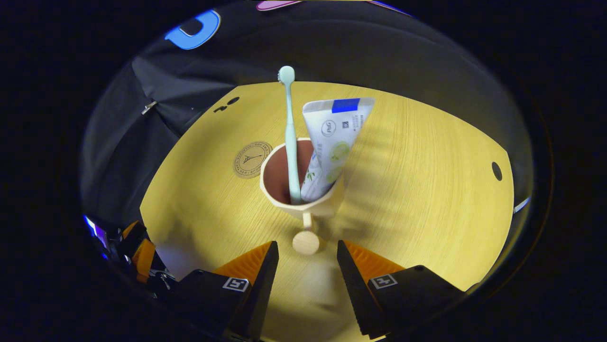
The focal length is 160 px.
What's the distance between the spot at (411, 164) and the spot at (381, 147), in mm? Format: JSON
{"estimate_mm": 63}
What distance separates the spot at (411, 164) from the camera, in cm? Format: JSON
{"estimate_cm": 20.8}
